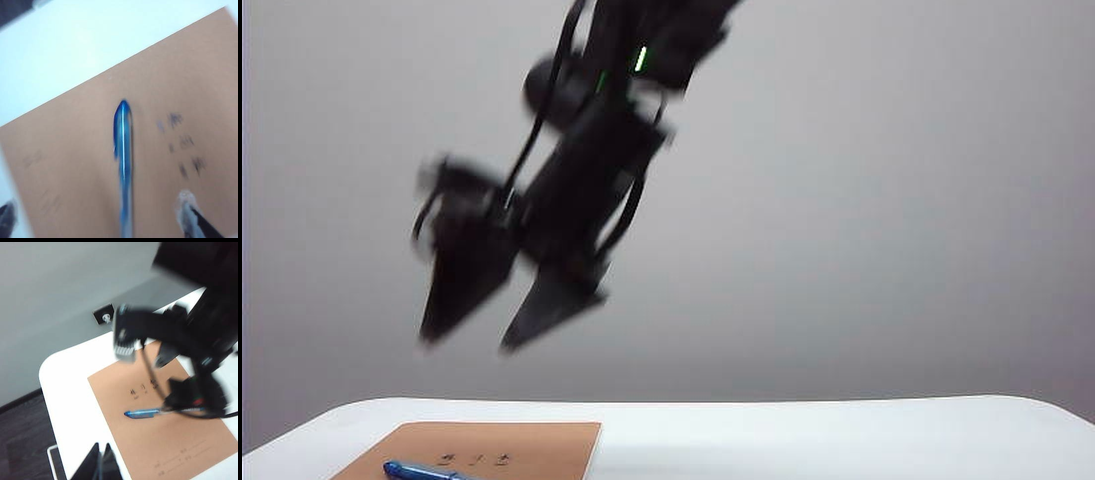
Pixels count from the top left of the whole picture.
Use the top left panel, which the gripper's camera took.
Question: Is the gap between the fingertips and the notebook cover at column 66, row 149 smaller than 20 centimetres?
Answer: Yes.

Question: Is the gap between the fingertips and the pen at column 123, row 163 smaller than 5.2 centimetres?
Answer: No.

